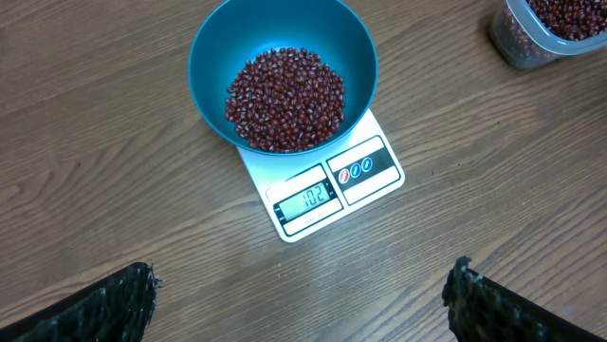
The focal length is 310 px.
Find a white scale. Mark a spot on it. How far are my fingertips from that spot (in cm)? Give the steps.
Where the fingertips would meet: pixel (301, 281), depth ≈ 9.5 cm
White scale: pixel (315, 185), depth ≈ 33.4 cm
Forward = object depth − fingertip depth = 33.4 − 9.5 = 23.9 cm
Right of the fingertips ≈ 1.2 cm
Down from the fingertips ≈ -1.9 cm
Straight-line distance = √(forward² + right² + down²) = √(23.9² + 1.2² + (-1.9)²) = 24.0 cm
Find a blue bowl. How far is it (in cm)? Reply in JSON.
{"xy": [249, 27], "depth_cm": 31.9}
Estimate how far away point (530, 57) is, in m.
0.353
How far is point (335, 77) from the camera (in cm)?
33.4
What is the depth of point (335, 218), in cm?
33.1
